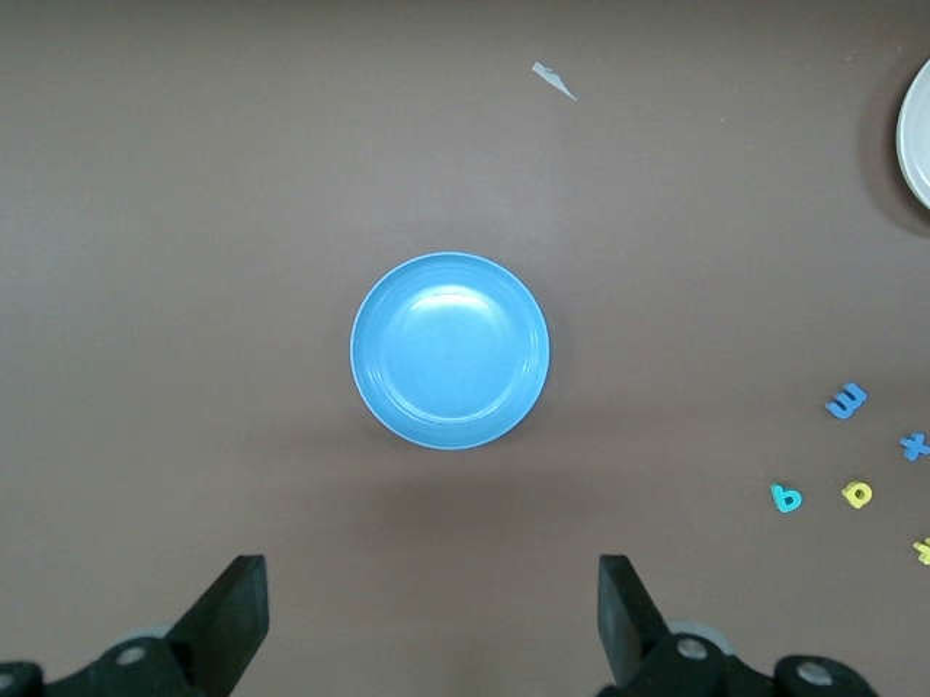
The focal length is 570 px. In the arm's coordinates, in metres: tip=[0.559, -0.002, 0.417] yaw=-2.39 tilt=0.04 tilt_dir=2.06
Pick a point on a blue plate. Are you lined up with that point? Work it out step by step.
Blue plate: at (451, 337)
Where the gripper would land: (464, 364)
Error right in the image ≈ -0.013 m
Error up in the image ≈ 0.027 m
Image right, in the arm's axes = (cos(yaw), sin(yaw)) = (cos(-2.39), sin(-2.39)) = (-0.731, -0.683)
Image up, in the arm's axes = (-sin(yaw), cos(yaw)) = (0.683, -0.731)
Move = error right × image right + error up × image up = -0.013 × (-0.731, -0.683) + 0.027 × (0.683, -0.731) = (0.028, -0.011) m
Target = tip + move = (0.559, -0.002) + (0.028, -0.011) = (0.587, -0.013) m
Distance to move = √(0.028² + (-0.011)²) = 0.030 m
Lined up (within 0.02 m)? 0.030 ≥ 0.02, so no
